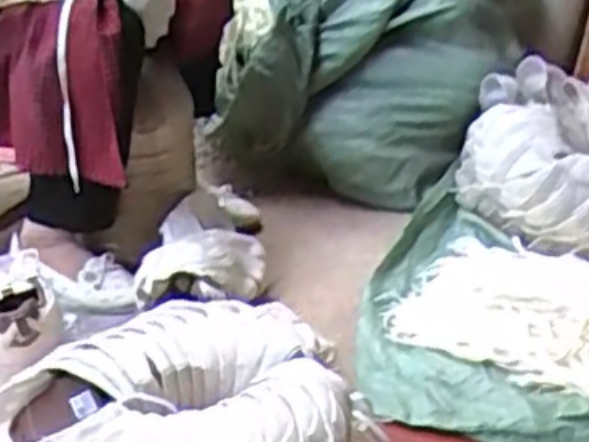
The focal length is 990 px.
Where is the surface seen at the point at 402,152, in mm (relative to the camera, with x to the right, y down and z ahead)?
(176, -111, 1629)

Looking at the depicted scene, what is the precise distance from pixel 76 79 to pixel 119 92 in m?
0.107

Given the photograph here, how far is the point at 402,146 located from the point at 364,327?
15.49 inches

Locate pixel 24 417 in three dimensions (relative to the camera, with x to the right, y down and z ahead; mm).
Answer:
(-330, 240, 1201)

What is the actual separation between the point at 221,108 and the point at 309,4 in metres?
0.228

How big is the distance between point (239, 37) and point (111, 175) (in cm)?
46.0

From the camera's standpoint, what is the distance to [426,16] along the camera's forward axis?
152.1cm

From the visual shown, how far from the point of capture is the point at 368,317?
135.5cm

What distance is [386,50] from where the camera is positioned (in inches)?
60.22

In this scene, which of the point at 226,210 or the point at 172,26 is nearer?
the point at 172,26

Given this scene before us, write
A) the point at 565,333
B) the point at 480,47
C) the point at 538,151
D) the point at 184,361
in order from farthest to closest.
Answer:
the point at 480,47 → the point at 538,151 → the point at 565,333 → the point at 184,361

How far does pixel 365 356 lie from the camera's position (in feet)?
4.294

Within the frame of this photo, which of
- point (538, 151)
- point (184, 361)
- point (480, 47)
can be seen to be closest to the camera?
point (184, 361)

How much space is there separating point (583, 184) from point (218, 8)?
0.580 meters

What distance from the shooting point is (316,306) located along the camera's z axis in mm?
1542

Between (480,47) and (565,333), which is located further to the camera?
(480,47)

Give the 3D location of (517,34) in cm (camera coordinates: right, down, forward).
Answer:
(36.2, -30.2, 163.2)

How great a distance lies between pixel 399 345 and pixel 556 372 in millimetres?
205

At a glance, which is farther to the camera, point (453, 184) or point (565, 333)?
point (453, 184)

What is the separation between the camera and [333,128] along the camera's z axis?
163.8 centimetres

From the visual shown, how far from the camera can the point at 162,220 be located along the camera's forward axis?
147.3cm

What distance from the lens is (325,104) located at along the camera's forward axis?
163.1cm

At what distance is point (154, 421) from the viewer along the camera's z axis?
1079 millimetres
